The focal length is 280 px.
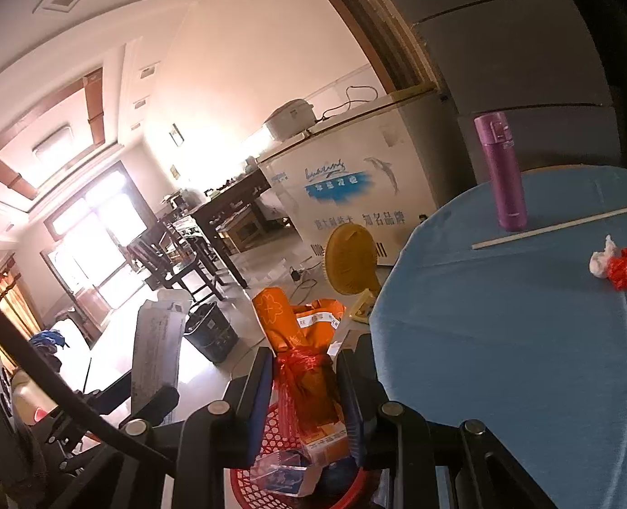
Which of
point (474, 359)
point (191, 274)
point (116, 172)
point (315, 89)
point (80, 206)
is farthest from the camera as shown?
point (116, 172)

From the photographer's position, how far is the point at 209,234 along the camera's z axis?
224.3 centimetres

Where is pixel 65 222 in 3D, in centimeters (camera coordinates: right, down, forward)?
(-479.4, -77.3, 382.0)

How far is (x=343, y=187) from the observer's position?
144.1cm

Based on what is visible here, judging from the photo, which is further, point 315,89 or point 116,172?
point 116,172

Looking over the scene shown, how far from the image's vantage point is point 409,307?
42.7cm

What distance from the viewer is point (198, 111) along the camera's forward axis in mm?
3010

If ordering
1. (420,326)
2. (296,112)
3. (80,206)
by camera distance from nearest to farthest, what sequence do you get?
(420,326) < (296,112) < (80,206)

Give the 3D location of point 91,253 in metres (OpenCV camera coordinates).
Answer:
(-4.348, -0.133, 4.241)

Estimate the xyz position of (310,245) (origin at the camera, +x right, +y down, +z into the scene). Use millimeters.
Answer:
(-24, -64, 1984)

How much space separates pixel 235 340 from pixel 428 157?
154.8 centimetres

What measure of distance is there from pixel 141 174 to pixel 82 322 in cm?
323.6

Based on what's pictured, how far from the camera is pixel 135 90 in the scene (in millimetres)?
2964

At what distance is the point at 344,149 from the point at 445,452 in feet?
4.41

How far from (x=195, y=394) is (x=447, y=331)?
1.63 m

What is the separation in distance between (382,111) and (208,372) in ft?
5.77

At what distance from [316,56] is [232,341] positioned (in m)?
2.09

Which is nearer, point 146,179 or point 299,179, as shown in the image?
point 299,179

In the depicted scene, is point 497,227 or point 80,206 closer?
point 497,227

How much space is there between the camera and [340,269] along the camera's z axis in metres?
1.27

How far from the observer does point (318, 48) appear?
1.60 m

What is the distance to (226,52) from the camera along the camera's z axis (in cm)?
209.5

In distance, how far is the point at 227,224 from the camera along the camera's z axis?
3.46 meters
